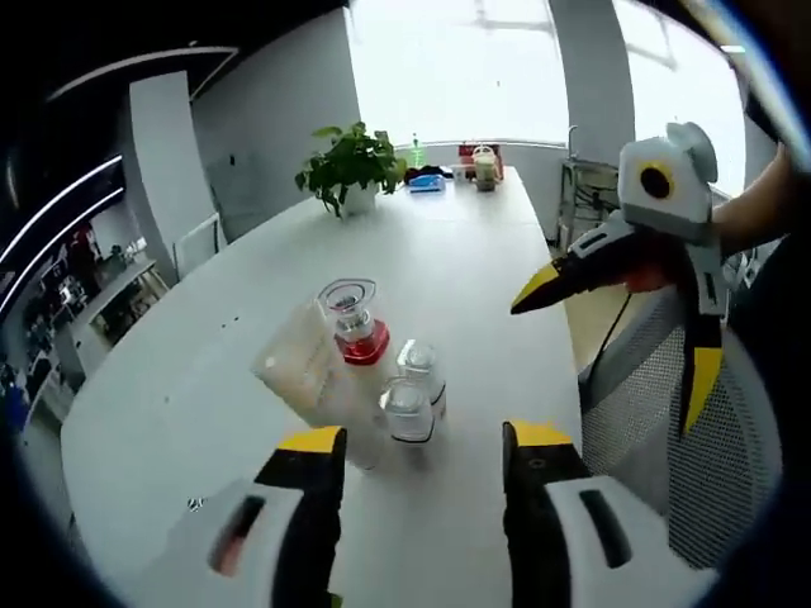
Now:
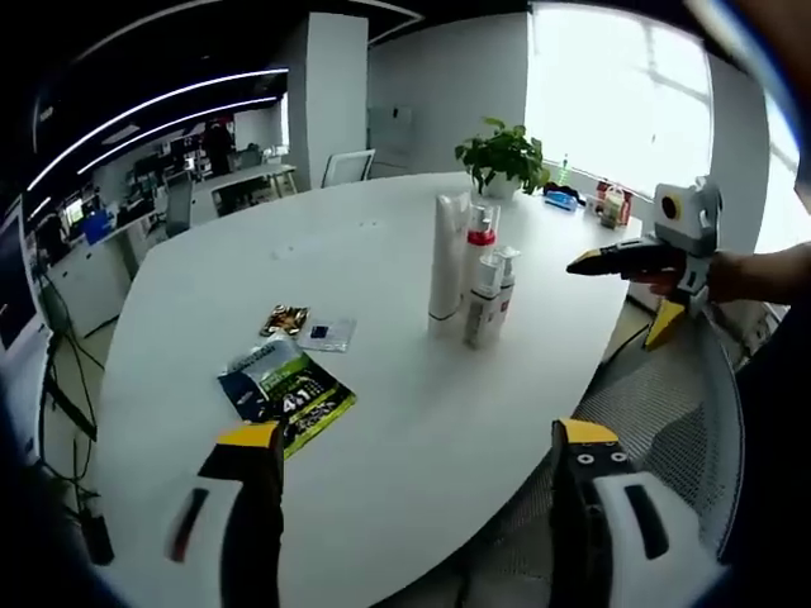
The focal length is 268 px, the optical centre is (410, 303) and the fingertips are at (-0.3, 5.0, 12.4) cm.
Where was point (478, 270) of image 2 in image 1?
[392, 420]
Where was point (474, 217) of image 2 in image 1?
[341, 327]
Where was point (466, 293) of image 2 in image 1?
[388, 439]
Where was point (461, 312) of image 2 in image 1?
[391, 452]
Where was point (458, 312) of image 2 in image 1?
[385, 453]
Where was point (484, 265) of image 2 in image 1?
[400, 416]
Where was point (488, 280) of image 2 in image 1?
[414, 426]
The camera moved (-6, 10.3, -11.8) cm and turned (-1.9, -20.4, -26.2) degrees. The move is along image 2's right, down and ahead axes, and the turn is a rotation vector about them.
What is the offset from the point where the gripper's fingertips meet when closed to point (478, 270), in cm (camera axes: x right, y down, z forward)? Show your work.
In image 1: (392, 420)
Lens distortion: small
With the camera's turn undone = (392, 420) rotated by (1.9, 20.4, 26.2) degrees = (437, 412)
Parallax in y = 412 − 270 = 142 px
Pixels from centre = 412 − 303 = 109 px
Depth = (focal length × move down − pixels from centre × move ahead) ÷ parallax = (268 × 10.3 − 109 × (-11.8)) ÷ 142 = (2760.4 − (-1286.2)) ÷ 142 = 4046.6 ÷ 142 = 28.5 cm
Right of the camera ≈ 7.4 cm
Down from the camera ≈ -3.7 cm
From the fingertips = (right, down, depth) − fingertips = (7.4, -3.7, 28.5) − (-0.3, 5.0, 12.4) = (7.7, -8.7, 16.1) cm
Would closing now pinch that exact spot? no
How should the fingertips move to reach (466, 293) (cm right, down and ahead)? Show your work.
In image 1: (388, 439)
Lens distortion: small
With the camera's turn undone = (388, 439) rotated by (1.9, 20.4, 26.2) degrees = (425, 426)
Parallax in y = 426 − 293 = 133 px
Pixels from centre = 426 − 303 = 123 px
Depth = (focal length × move down − pixels from centre × move ahead) ÷ parallax = (268 × 10.3 − 123 × (-11.8)) ÷ 133 = (2760.4 − (-1451.4)) ÷ 133 = 4211.8 ÷ 133 = 31.7 cm
Right of the camera ≈ 6.8 cm
Down from the camera ≈ -1.3 cm
From the fingertips = (right, down, depth) − fingertips = (6.8, -1.3, 31.7) − (-0.3, 5.0, 12.4) = (7.1, -6.3, 19.3) cm
Would closing now pinch that exact spot? no
